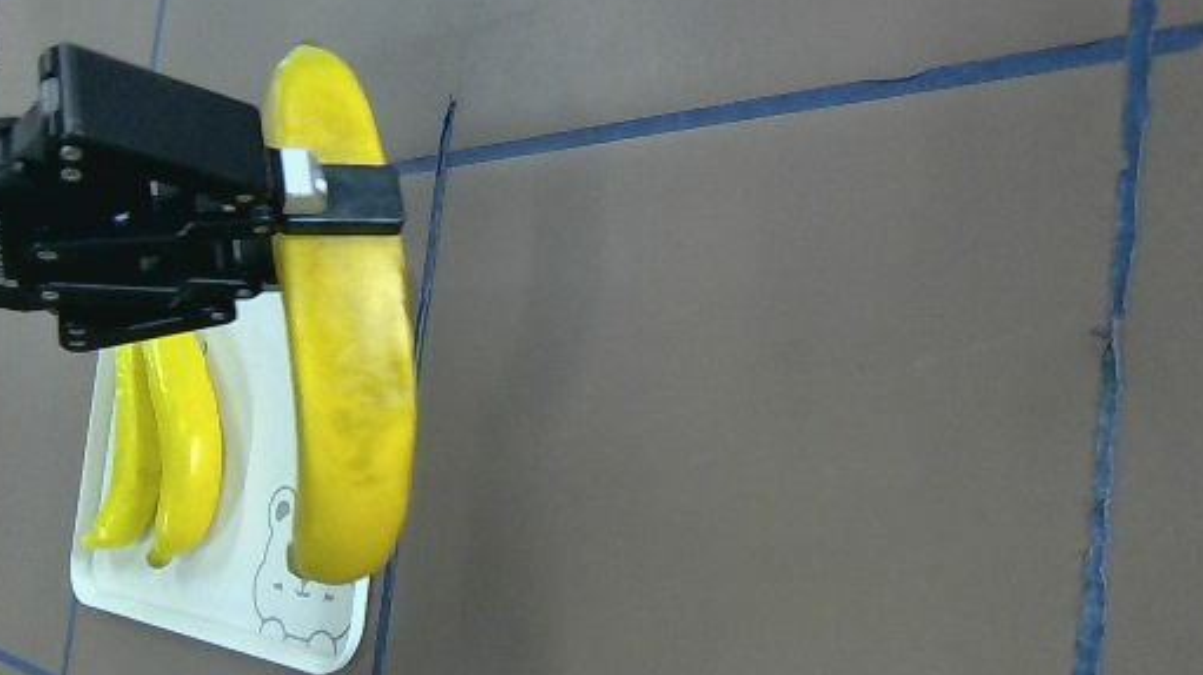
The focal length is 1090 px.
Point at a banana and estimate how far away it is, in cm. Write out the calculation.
Pixel: (123, 518)
Endpoints: (114, 546), (145, 378)
Apparent size = sqrt((145 - 114)^2 + (546 - 378)^2) = 171 px
Physical size ≈ 13.1 cm
Distance from the camera = focal length * physical size / apparent size = 1090 * 13.1 / 171 = 83.5 cm
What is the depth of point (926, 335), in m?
0.450
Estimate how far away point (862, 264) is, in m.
0.473
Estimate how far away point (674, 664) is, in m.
0.510
